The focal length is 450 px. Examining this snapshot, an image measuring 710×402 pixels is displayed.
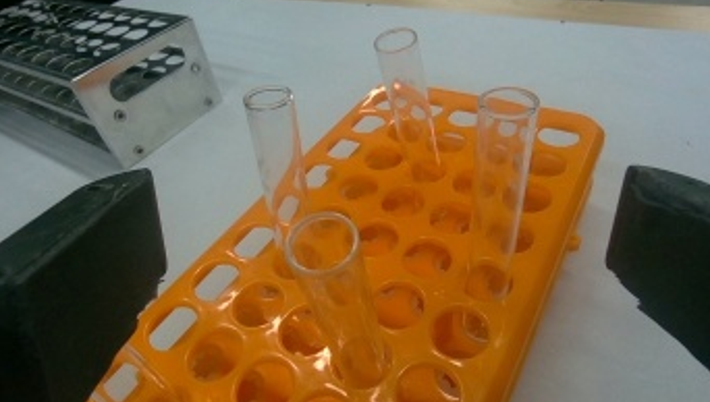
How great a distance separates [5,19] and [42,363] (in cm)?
47.4

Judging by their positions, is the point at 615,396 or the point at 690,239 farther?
the point at 615,396

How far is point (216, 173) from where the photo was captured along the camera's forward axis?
12.12 inches

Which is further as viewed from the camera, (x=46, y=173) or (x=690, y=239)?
(x=46, y=173)

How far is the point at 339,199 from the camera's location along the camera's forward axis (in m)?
0.196

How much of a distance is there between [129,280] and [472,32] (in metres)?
0.390

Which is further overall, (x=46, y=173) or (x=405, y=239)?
(x=46, y=173)

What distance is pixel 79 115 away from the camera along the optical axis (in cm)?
30.8

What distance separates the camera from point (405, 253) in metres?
0.170

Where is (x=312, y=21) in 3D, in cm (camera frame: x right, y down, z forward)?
(-4.5, -19.3, 47.6)

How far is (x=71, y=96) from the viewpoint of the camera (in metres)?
0.314

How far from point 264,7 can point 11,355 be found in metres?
0.541

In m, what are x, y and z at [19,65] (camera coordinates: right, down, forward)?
(-0.238, -0.096, 0.313)

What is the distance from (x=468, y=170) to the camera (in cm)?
19.8

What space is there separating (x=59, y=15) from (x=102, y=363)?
0.423 metres

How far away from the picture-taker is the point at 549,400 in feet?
0.574

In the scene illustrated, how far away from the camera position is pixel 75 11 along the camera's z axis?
1.257 ft

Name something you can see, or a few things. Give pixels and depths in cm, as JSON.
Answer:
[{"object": "orange rack", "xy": [432, 249], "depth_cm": 17.4}]
